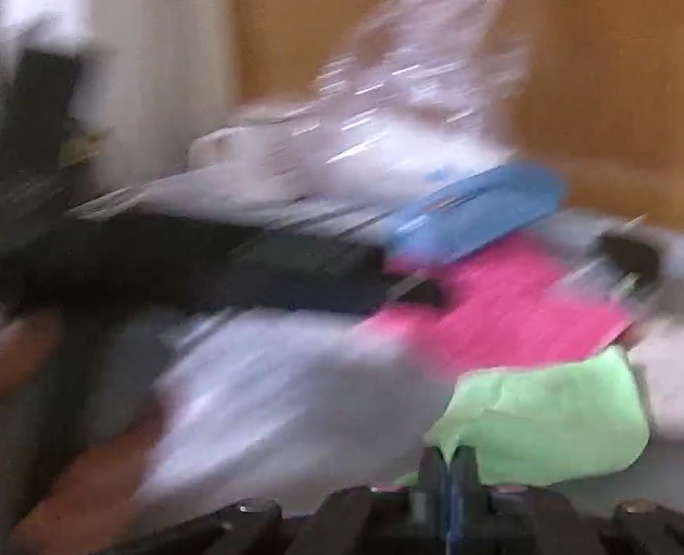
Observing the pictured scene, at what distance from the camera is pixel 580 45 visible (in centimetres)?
45.4

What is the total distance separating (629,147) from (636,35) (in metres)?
0.103

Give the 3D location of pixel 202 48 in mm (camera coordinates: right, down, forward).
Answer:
(-196, -305, 732)

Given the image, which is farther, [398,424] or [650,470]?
[398,424]

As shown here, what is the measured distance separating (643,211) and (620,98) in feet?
0.345

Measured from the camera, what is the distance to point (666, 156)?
444 mm

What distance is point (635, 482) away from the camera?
8.35 inches

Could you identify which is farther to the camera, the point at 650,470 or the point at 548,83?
the point at 548,83

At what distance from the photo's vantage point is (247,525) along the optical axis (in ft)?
0.265

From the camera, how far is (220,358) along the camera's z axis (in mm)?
373

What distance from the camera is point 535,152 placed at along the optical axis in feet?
1.703

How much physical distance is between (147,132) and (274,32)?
1.022 feet

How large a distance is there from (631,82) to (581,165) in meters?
0.092

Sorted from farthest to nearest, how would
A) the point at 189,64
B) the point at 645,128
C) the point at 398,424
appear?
the point at 189,64
the point at 645,128
the point at 398,424

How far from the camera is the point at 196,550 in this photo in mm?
78

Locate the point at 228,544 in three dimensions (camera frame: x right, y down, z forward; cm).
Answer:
(-1.7, 3.7, 7.5)

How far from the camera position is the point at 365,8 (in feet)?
1.863
